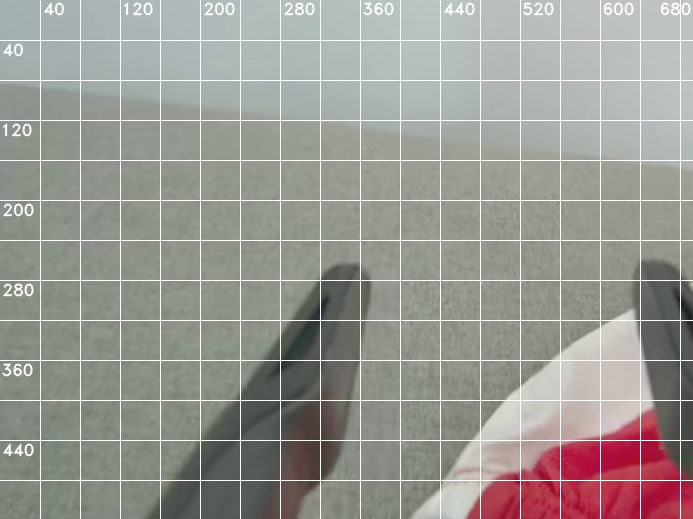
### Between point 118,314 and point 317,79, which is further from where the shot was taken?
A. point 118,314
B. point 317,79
B

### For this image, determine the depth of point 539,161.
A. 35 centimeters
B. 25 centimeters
A

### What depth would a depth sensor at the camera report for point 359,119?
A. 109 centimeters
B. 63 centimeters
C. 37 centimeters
B

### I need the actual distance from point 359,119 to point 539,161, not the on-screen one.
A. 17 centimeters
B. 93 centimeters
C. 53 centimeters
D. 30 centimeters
D

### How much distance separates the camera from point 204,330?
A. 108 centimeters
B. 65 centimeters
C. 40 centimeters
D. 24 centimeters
D

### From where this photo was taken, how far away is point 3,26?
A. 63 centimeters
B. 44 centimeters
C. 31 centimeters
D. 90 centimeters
A

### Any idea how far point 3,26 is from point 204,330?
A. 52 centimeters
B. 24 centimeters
A

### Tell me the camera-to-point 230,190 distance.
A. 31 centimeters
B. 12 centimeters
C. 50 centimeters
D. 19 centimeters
A

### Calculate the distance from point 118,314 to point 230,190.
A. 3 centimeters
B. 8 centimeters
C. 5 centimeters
B

